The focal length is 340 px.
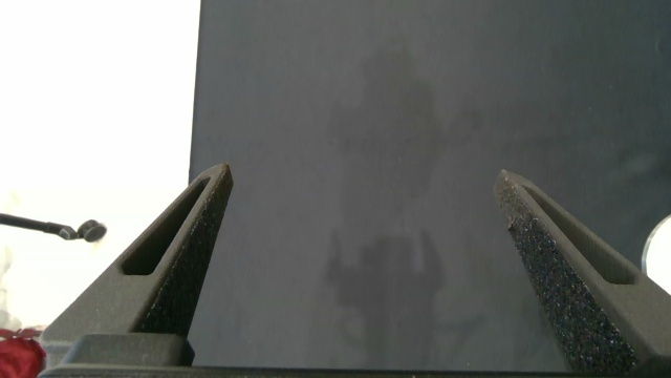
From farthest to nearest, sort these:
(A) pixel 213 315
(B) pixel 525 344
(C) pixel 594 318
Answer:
(A) pixel 213 315 → (B) pixel 525 344 → (C) pixel 594 318

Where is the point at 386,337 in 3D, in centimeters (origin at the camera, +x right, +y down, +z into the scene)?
(6.0, 17.6, 40.0)

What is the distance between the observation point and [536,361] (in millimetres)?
371

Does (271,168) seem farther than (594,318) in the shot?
Yes

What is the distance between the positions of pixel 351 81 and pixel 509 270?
29.6 centimetres

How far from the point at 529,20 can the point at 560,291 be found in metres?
0.437

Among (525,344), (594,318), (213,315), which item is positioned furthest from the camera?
(213,315)

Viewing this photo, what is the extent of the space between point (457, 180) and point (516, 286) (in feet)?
0.446

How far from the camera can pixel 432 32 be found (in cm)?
42.9

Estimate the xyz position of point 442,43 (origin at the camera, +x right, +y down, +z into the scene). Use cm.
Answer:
(13.5, -18.2, 42.5)

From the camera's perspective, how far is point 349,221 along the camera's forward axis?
1.383 feet

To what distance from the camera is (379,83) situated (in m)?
0.433

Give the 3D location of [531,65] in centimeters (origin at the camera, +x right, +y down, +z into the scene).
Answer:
(23.5, -14.8, 40.6)

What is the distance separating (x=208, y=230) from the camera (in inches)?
3.96

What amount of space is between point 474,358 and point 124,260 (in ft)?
1.333

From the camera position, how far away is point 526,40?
41.0cm

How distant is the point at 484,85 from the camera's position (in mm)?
411

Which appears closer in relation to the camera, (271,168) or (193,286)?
(193,286)

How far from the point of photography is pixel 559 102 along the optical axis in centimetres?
39.6

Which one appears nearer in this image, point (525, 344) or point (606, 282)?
point (606, 282)

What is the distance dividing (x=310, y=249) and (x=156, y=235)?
0.345 m

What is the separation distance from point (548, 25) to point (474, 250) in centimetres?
28.6

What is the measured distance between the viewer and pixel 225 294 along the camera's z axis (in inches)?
17.21
